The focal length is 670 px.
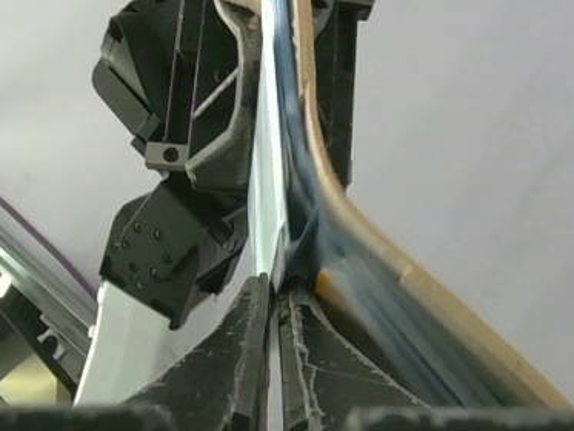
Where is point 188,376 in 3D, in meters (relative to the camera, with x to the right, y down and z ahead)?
(-0.013, 0.021, 0.089)

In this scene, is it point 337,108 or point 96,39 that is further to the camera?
point 96,39

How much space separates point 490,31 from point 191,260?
40.7 cm

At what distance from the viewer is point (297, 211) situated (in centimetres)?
14.1

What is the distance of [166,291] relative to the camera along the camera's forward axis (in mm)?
362

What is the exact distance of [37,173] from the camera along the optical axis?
813 mm

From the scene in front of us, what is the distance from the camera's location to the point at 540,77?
61.1 cm

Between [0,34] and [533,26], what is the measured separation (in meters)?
0.594

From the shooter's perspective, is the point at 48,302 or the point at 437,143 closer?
the point at 437,143

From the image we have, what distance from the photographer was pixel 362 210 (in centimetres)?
69.1

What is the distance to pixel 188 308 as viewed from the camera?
375mm

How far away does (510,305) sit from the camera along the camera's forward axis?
2.177 feet

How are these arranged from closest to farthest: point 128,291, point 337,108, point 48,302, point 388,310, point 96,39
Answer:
point 388,310, point 337,108, point 128,291, point 96,39, point 48,302

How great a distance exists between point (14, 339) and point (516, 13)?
0.590 metres

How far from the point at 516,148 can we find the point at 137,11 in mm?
418

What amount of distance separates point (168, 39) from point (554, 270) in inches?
18.29

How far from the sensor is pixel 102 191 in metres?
0.787

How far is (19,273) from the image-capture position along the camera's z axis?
32.11 inches

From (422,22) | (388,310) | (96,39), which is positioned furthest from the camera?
(96,39)

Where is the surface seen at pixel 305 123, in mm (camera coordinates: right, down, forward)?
(4, -20, 147)

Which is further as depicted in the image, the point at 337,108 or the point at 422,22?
the point at 422,22

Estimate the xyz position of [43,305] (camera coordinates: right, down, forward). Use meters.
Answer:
(-0.299, 0.111, 0.813)

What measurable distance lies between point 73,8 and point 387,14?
355 millimetres
